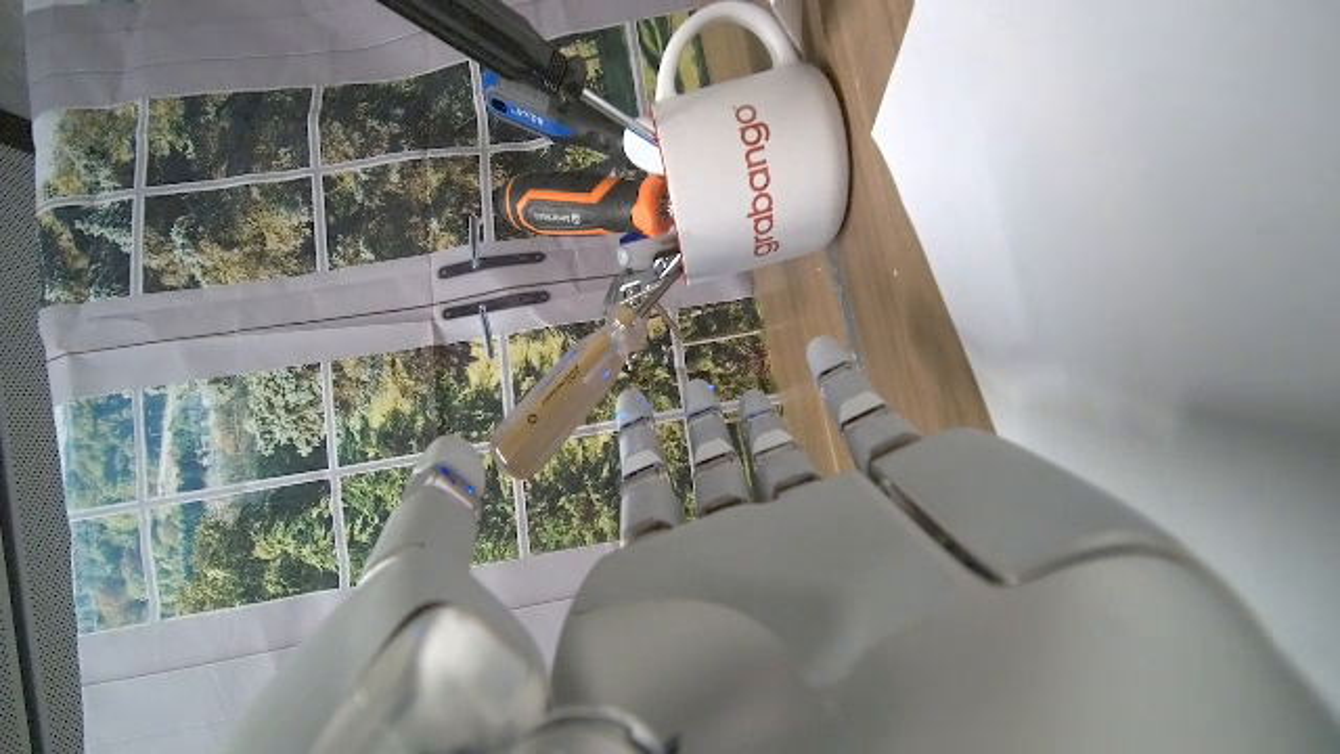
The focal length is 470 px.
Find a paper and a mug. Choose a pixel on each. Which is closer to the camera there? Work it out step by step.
Paper: pixel (1129, 231), depth ≈ 10.0 cm
Mug: pixel (752, 156), depth ≈ 22.0 cm
Comparison: 10.0 < 22.0
Answer: paper
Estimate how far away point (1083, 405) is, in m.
0.122
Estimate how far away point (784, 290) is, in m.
0.414
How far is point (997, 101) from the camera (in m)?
0.128
